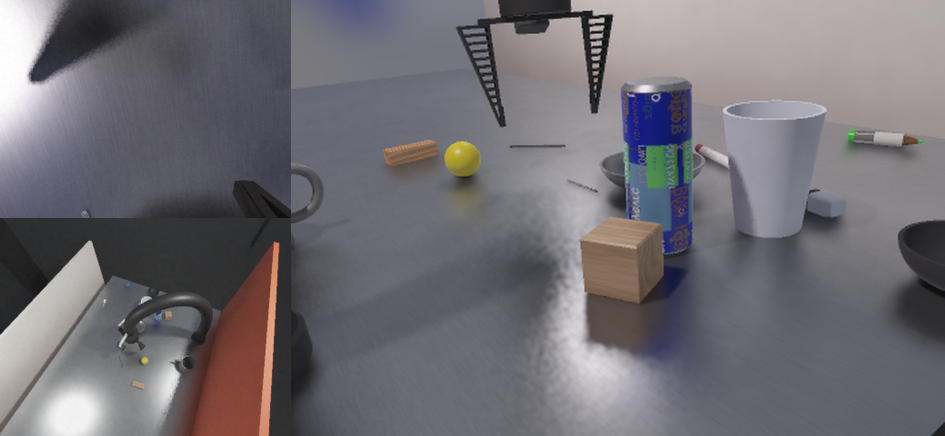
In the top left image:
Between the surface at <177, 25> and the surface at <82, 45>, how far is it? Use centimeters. roughly 4.6 cm
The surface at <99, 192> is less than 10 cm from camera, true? no
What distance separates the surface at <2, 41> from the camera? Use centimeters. Somewhere near 15.5 cm.
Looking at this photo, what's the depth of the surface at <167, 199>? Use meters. Somewhere near 0.203 m.
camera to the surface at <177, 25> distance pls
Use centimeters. Depth: 16.1 cm.
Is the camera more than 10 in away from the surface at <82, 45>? no
